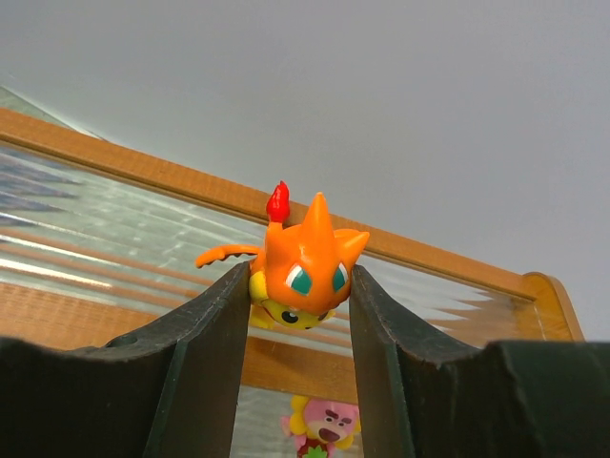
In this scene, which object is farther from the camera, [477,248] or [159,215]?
[477,248]

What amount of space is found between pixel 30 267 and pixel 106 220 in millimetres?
35

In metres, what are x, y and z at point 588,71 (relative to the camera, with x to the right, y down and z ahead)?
(0.195, -0.110, 0.262)

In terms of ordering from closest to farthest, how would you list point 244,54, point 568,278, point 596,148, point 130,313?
point 130,313 < point 596,148 < point 244,54 < point 568,278

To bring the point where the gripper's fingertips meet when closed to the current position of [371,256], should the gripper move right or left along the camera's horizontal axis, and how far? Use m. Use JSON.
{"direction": "right", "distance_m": 0.040}

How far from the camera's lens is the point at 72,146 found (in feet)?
0.587

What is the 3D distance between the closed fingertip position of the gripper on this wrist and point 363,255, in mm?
82

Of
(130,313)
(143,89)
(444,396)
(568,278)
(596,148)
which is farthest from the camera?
(143,89)

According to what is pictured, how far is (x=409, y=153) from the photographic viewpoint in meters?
0.361

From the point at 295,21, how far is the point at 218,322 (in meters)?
0.292

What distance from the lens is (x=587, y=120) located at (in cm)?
28.3

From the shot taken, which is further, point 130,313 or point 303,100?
point 303,100

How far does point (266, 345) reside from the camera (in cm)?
16.3

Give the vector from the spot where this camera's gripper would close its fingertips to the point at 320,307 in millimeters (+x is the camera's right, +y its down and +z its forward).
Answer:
(8, 9, -22)

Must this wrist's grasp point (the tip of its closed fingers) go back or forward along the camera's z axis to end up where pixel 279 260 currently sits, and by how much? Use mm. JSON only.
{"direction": "back", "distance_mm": 20}

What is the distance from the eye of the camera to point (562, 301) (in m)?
0.244

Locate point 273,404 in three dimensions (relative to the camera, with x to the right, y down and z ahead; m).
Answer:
(-0.030, 0.136, 0.287)

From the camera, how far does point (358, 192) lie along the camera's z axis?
42.0 cm

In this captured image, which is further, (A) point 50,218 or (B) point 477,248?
(B) point 477,248

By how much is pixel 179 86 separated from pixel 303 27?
0.546 feet

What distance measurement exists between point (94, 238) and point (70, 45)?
380 mm

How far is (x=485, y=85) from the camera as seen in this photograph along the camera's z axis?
0.962ft

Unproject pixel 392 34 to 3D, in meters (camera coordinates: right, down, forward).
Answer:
(0.063, -0.151, 0.293)

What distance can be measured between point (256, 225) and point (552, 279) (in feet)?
0.673

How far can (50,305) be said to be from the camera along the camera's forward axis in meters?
0.138

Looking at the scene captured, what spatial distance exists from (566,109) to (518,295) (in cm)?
14.9

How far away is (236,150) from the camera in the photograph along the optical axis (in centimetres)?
44.2
